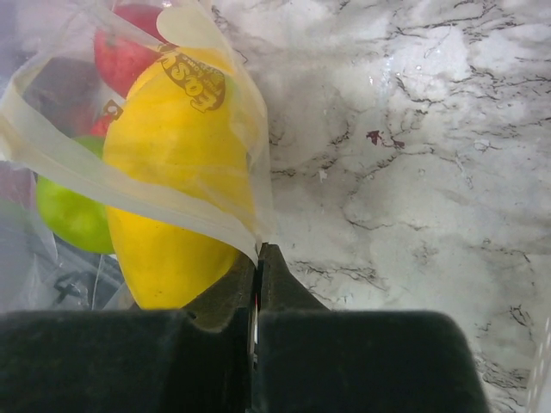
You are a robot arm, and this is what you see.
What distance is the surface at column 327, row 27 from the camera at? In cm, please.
22.2 cm
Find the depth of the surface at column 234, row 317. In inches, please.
2.8 in
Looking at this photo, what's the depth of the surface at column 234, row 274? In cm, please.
10.4 cm
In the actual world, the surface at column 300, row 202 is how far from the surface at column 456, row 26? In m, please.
0.148 m
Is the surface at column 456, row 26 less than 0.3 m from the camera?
Yes
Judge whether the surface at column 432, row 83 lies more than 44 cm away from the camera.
No
